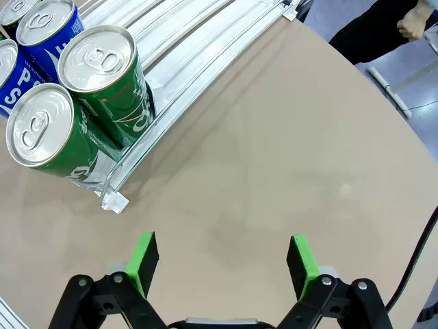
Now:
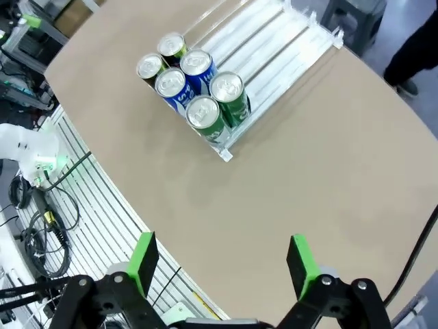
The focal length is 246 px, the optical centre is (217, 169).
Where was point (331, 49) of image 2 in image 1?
[280, 21]
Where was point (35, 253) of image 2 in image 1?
out of view
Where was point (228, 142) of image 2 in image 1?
[116, 177]
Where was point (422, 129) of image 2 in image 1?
[406, 129]
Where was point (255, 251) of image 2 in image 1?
out of view
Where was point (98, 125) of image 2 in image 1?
out of view
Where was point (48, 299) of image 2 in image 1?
out of view
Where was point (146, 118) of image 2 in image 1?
out of view
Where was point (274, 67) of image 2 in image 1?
[195, 42]
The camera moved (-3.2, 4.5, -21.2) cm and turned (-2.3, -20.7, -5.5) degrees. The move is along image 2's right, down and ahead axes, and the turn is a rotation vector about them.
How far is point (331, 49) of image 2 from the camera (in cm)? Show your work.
Match in image 1: (280, 21)
Lens distortion: too large to triangulate
Depth by eye ≈ 46.2 cm
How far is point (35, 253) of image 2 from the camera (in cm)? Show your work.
Match in image 1: out of view, so can't triangulate
Depth by eye ≈ 69.6 cm
